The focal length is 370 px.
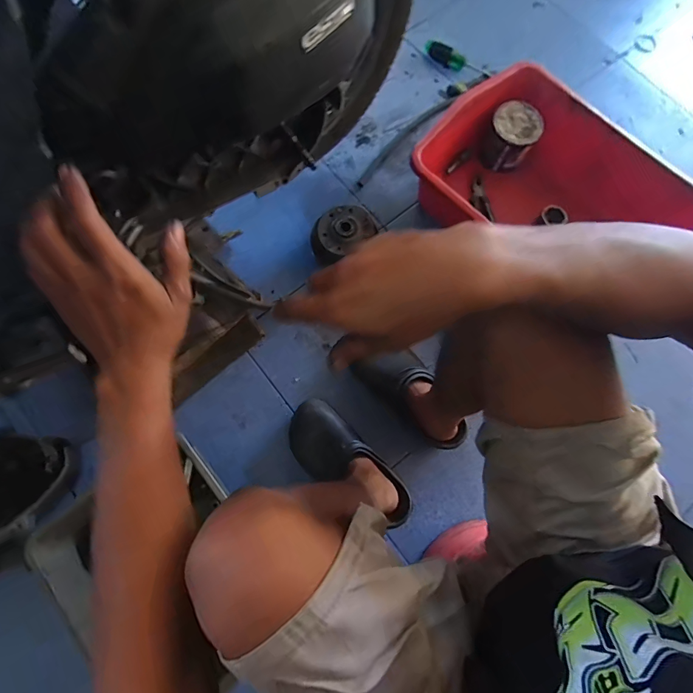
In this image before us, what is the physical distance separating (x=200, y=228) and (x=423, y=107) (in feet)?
2.016

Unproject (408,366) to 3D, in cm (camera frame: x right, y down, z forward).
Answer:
(11.3, 3.6, 67.5)

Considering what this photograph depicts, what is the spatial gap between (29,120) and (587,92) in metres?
1.293

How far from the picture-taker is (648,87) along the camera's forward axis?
36.22 inches

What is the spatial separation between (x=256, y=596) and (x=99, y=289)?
231 mm

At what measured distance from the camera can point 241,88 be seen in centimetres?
34.6

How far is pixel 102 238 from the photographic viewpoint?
26.0 centimetres

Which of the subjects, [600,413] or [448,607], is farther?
[448,607]

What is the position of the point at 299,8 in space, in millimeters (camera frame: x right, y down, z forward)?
(-40, -289, 317)

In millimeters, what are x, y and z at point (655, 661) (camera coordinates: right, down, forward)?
(153, 155, 184)

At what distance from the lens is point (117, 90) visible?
1.062ft

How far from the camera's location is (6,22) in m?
0.237

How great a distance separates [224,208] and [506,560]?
0.800 meters

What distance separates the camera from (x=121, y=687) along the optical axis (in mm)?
227

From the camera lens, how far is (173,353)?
1.004 feet

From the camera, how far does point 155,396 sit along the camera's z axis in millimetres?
291

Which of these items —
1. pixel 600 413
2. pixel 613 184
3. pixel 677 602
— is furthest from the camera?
pixel 613 184

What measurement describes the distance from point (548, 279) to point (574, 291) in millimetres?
24

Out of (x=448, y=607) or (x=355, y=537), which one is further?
(x=448, y=607)

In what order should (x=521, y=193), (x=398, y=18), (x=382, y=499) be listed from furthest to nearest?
(x=521, y=193)
(x=398, y=18)
(x=382, y=499)

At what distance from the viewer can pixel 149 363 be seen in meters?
0.289

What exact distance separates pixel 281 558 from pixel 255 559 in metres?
0.016
